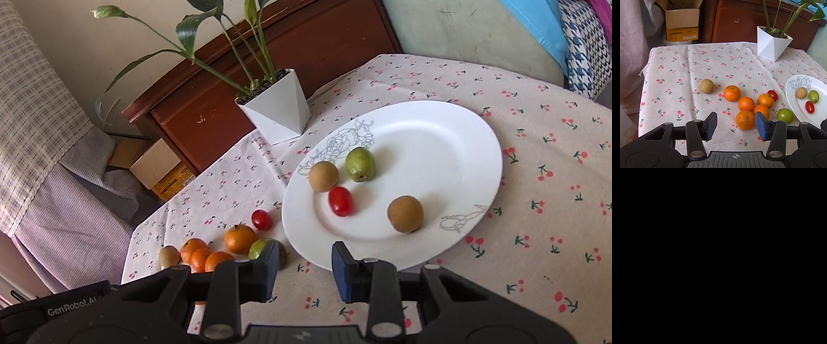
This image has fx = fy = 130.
how far away is the white angular plant pot at (773, 46) from the camera in this shot
[1] 20.6 cm
[2] 34.3 cm
[3] 12.4 cm
Answer: 2
The cardboard box at (681, 18) — depth?
[1] 77.7 cm
[2] 42.5 cm
Answer: 2
From the camera's viewpoint, is the wooden cabinet at (745, 18) closer in than the green fruit at (785, 115)?
[1] Yes
[2] No
Answer: 2
From the camera, how far is the brown fruit at (707, 86)?
[1] 24.1 cm
[2] 7.8 cm
[3] 4.4 cm
[4] 13.7 cm
Answer: 1
How far is the white angular plant pot at (773, 46) to the green fruit at (785, 115)?
[1] 20.7 cm
[2] 43.2 cm
[3] 9.9 cm
[4] 4.8 cm
Answer: 1
Does the surface at (683, 17) or the surface at (755, 154) sit farther from the camera?
[1] the surface at (755, 154)
[2] the surface at (683, 17)
Answer: 2
